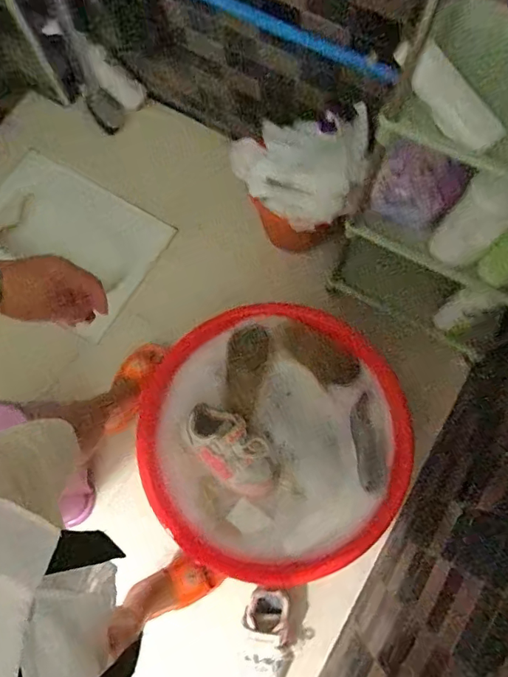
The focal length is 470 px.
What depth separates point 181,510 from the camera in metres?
0.994

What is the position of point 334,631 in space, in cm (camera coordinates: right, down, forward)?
(17.6, 64.3, 102.1)

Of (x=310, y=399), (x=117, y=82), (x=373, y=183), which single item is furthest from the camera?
(x=117, y=82)

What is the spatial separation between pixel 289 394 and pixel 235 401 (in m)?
0.121

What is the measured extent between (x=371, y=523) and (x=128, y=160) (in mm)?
1166

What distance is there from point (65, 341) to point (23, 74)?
0.734m

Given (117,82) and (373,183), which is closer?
(373,183)

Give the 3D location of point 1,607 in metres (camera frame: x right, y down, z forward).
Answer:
(-0.112, 0.119, 0.207)

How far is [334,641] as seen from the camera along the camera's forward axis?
1.003 m

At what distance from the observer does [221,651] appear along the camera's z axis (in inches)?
38.29

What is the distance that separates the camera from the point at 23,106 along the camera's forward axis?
1.323 m

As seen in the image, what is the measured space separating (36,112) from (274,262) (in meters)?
0.808

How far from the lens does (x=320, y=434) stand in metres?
1.024

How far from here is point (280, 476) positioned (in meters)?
1.010

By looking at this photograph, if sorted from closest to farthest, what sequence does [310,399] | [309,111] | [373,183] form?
[373,183] → [310,399] → [309,111]

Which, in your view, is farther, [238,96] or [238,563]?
[238,96]

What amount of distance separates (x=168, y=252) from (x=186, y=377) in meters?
0.456

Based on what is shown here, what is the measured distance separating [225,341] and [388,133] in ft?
1.894

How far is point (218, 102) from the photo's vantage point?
123.6cm

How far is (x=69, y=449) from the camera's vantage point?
769 mm

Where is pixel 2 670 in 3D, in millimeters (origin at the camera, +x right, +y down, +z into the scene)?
(-112, 149, 208)

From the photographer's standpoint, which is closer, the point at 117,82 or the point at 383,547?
the point at 383,547

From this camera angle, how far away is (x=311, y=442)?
1024 mm
